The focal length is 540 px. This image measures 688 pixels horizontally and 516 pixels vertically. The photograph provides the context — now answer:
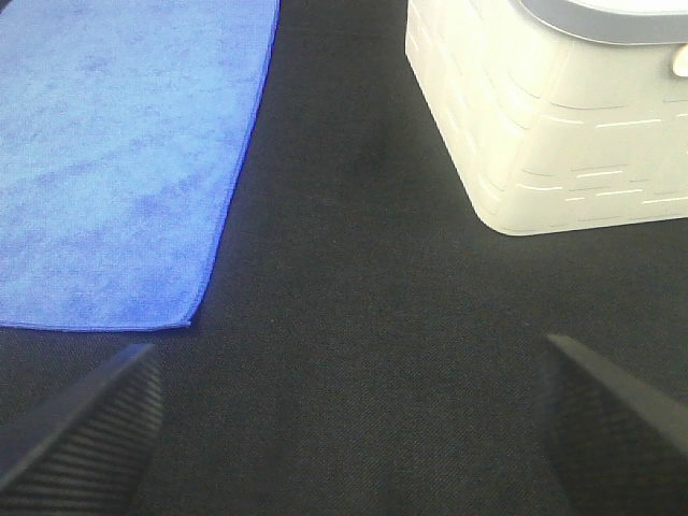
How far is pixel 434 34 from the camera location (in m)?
0.466

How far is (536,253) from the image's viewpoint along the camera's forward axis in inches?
16.19

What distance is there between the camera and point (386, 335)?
0.365m

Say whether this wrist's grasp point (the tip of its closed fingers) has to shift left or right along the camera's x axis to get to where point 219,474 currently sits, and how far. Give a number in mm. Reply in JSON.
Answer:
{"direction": "left", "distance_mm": 71}

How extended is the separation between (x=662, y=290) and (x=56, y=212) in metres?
0.469

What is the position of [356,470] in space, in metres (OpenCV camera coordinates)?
(0.007, 0.132, 0.309)

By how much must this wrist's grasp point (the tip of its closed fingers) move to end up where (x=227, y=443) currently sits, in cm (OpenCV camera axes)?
(-6.9, 8.9, 19.9)

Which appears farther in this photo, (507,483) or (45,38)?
(45,38)

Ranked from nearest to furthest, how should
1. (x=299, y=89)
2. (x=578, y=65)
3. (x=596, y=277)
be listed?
1. (x=578, y=65)
2. (x=596, y=277)
3. (x=299, y=89)

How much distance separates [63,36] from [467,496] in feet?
2.053

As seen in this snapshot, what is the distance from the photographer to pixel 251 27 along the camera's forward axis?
0.634 m

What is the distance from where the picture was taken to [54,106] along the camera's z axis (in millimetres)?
534

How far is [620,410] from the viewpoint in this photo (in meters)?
0.087

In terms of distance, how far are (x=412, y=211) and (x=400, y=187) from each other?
1.13 inches

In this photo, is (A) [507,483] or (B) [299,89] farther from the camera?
(B) [299,89]

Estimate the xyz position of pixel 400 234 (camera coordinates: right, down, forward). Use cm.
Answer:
(4.4, -0.4, 42.4)

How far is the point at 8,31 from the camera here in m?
0.626

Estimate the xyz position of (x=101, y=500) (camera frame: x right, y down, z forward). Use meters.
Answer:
(-0.041, 0.044, 0.091)

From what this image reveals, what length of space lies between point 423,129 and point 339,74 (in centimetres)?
12.3

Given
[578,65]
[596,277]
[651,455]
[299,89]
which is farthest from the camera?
[299,89]

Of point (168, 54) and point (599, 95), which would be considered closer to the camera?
point (599, 95)

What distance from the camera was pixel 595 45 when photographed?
0.884ft

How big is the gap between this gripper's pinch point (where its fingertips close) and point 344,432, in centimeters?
21.9

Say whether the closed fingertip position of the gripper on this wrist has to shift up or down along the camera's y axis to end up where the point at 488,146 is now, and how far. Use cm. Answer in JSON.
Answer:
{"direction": "up", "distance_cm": 9.6}

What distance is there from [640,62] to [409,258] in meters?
0.196

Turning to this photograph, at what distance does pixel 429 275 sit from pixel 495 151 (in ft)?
0.330

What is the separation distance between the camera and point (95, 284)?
0.395 meters
